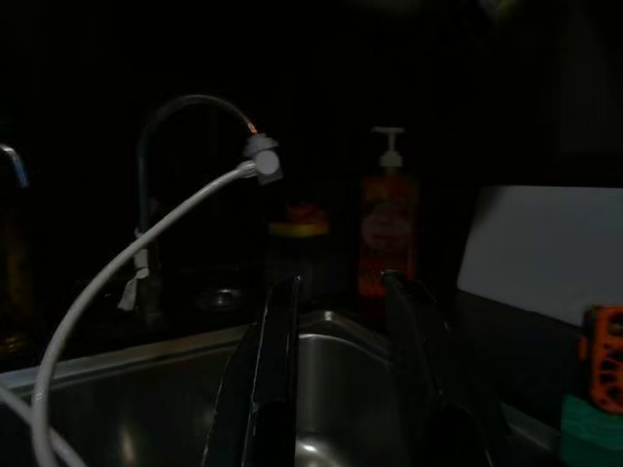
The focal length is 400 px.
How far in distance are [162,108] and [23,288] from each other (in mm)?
271

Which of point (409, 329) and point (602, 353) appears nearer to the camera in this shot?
point (409, 329)

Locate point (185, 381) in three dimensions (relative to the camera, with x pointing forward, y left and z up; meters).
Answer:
(0.514, 0.168, -0.210)

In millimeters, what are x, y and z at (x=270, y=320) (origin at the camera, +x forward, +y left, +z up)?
(82, 9, -20)

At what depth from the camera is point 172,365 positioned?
0.51 m

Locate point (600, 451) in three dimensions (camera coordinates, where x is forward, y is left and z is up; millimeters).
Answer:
(288, -214, -170)

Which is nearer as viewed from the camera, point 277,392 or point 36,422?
point 277,392

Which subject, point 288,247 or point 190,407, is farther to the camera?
point 288,247

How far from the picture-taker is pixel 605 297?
53.8 cm

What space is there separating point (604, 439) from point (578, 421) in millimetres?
21

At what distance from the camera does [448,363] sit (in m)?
0.07

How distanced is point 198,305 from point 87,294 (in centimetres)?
22.5

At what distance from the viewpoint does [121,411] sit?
476mm

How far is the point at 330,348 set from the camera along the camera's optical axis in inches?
22.76

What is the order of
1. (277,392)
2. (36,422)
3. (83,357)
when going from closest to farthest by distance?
(277,392), (36,422), (83,357)

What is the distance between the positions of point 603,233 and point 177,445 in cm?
65.7

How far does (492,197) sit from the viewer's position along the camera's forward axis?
0.69 metres

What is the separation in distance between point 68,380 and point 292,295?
48.6 cm

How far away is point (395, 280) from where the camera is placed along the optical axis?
0.10 metres

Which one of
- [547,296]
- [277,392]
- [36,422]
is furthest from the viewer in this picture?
[547,296]

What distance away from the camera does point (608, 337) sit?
1.067 feet

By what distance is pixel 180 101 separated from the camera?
18.64 inches

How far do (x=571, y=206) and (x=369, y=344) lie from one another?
37.2cm
